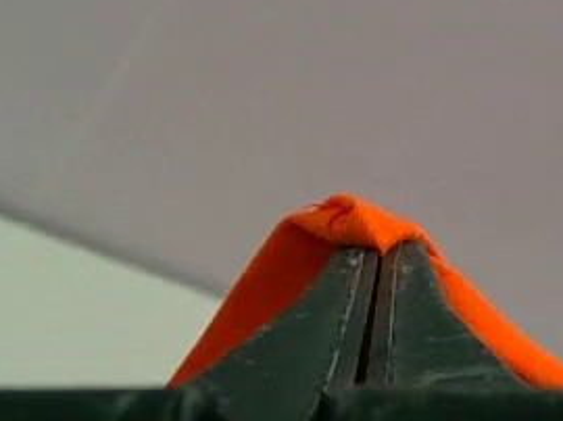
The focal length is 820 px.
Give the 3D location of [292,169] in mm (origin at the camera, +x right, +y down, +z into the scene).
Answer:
(12, -37, 744)

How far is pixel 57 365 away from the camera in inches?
28.50

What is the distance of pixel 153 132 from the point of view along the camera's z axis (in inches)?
28.27

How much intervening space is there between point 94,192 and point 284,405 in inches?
27.96

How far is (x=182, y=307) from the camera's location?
0.831 m

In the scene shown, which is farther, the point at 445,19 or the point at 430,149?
the point at 430,149

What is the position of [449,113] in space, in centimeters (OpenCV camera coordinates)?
(14.6, -8.4, 69.6)

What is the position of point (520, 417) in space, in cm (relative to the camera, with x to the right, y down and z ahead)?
(1.0, 0.9, 3.3)

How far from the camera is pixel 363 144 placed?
72.2cm

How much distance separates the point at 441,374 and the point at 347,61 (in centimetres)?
59.5

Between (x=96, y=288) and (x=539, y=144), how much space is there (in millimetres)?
427

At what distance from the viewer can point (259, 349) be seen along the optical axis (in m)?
0.095

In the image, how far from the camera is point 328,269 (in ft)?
0.414

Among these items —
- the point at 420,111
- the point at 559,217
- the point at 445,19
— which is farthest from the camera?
the point at 559,217

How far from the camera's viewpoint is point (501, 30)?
63.5 cm

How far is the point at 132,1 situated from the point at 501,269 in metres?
0.454

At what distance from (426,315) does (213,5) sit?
1.830ft

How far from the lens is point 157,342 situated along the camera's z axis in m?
0.791

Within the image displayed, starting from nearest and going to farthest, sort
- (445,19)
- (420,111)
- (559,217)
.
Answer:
(445,19) < (420,111) < (559,217)

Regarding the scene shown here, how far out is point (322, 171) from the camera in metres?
0.746

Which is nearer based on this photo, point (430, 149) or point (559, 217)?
point (430, 149)

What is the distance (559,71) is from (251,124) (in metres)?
0.266
